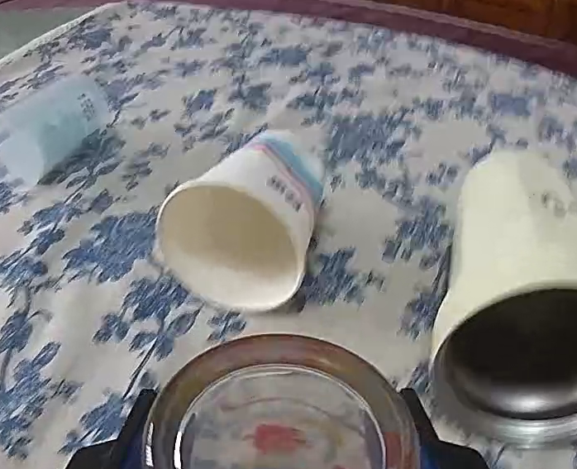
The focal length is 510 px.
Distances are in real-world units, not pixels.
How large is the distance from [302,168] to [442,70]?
0.328 metres

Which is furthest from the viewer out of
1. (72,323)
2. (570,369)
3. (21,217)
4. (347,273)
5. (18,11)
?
(18,11)

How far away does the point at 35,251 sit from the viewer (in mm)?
271

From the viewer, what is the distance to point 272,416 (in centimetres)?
9.4

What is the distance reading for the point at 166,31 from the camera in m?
0.563

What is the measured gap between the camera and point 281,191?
0.755 feet

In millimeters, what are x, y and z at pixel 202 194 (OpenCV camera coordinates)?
(-38, -18, 222)

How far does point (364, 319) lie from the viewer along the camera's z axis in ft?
0.815

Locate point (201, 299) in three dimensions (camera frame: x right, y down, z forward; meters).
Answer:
(-0.044, 0.032, 0.254)

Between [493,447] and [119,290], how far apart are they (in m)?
0.198

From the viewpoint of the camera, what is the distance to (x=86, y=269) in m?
0.266

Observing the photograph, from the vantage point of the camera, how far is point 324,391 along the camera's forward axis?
0.320 ft

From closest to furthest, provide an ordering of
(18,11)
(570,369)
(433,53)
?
(570,369) < (433,53) < (18,11)

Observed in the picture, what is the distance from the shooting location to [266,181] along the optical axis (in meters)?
0.229

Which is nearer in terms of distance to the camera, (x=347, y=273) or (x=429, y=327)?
(x=429, y=327)

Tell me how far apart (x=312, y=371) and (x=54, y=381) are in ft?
0.528

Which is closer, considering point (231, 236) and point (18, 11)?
point (231, 236)

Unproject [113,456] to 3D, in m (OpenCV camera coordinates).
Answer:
(-0.034, 0.043, 0.088)

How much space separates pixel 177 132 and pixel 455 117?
240mm

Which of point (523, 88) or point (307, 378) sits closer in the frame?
point (307, 378)

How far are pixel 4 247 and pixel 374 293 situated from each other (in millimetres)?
219

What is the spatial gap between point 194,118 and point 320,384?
333mm

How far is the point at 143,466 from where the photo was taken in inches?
3.56
